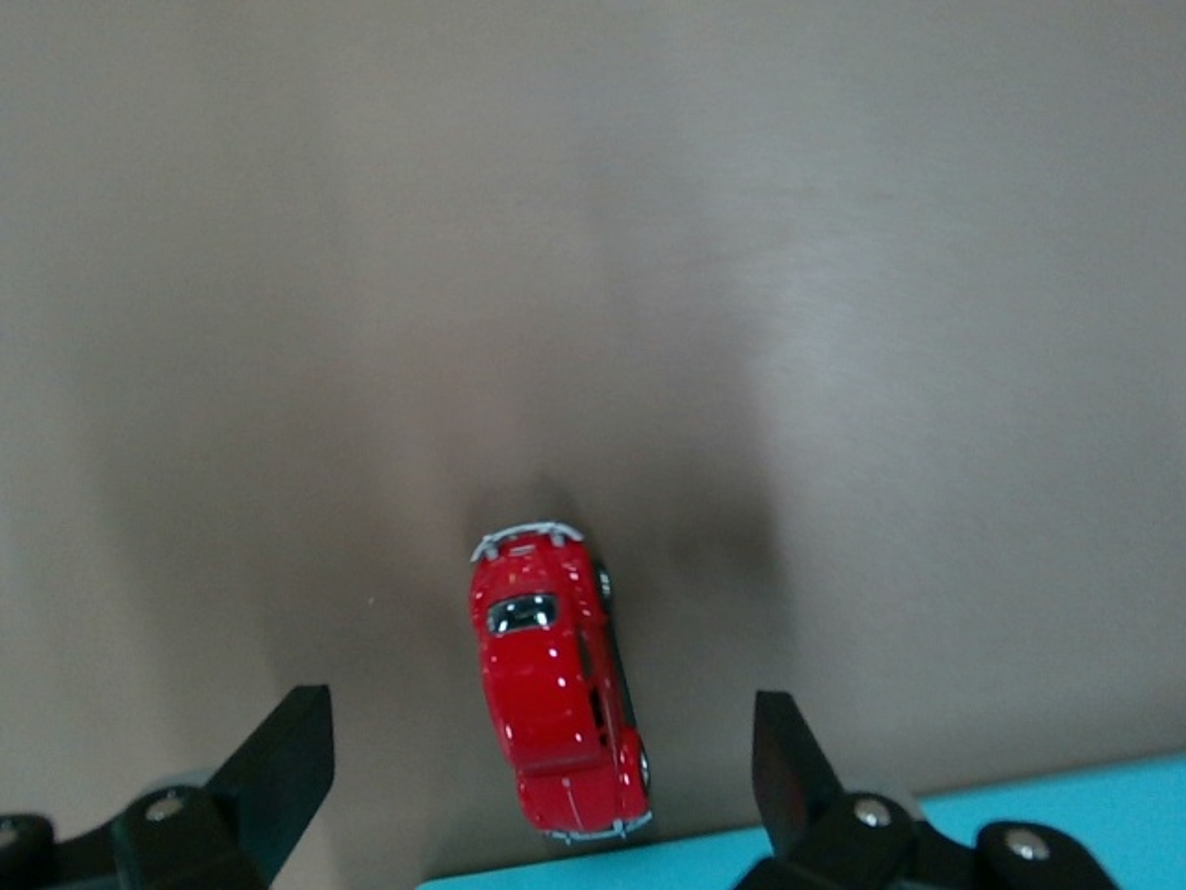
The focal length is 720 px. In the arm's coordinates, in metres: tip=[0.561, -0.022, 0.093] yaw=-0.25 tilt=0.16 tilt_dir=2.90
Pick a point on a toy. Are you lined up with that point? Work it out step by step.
Toy: pixel (542, 594)
Going straight down, the gripper lands at: (599, 602)
Offset right in the picture: about -0.017 m
Offset up in the picture: about 0.005 m
Picture right, in the arm's axes = (cos(yaw), sin(yaw)) = (cos(-0.25), sin(-0.25)) = (0.969, -0.247)
Picture up, in the arm's axes = (-sin(yaw), cos(yaw)) = (0.247, 0.969)
Move = offset right * picture right + offset up * picture up = -0.017 * (0.969, -0.247) + 0.005 * (0.247, 0.969) = (-0.015, 0.009) m
New position = tip + move = (0.561, -0.022) + (-0.015, 0.009) = (0.546, -0.013) m
Distance to move = sqrt((-0.015)^2 + 0.009^2) = 0.017 m
Lined up (within 0.02 m)? 0.017 < 0.02, so yes
